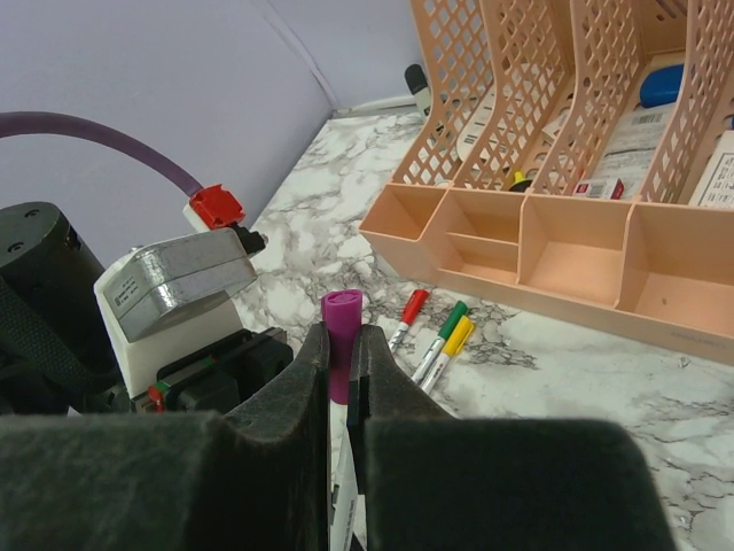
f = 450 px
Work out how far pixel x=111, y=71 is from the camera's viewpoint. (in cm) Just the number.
61.8
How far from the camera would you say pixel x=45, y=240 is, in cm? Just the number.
19.2
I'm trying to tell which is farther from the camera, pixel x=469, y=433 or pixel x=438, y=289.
pixel x=438, y=289
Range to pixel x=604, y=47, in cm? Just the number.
41.1
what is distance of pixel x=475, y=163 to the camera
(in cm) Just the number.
44.0
